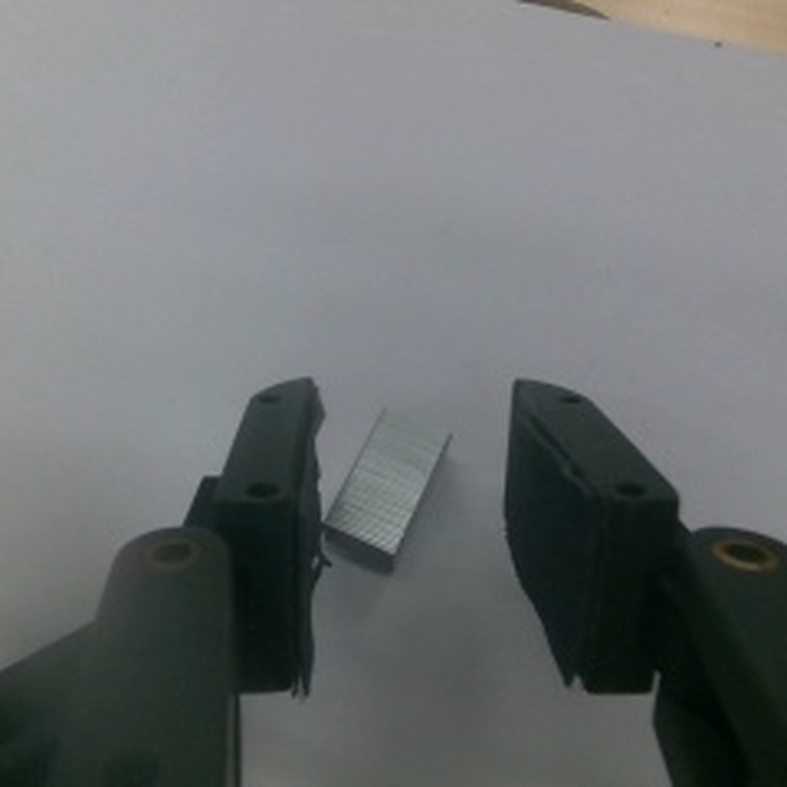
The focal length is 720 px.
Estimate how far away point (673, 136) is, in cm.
17.1
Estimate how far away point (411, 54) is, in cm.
18.9
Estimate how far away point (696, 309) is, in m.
0.143
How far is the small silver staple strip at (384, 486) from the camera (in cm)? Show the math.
Actual span ≈ 2.2 cm
Endpoints: (359, 540), (414, 424)
Span in the image = √((414 − 359)² + (540 − 424)²) = 128 px
Distance = focal length × actual span ÷ span in the image = 720 × 2.2 ÷ 128 = 12.4 cm
